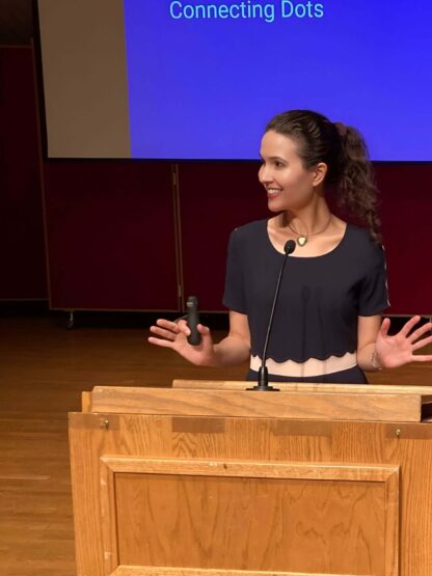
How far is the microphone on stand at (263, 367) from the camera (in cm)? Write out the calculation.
Edges: (295, 241), (256, 391)
Actual size ≈ 26.7 cm
Apparent size = sqrt((295 - 256)^2 + (391 - 241)^2) = 155 px
Focal length ≈ 2020 px
Distance from the camera = focal length * actual size / apparent size = 2020 * 26.7 / 155 = 348.0 cm
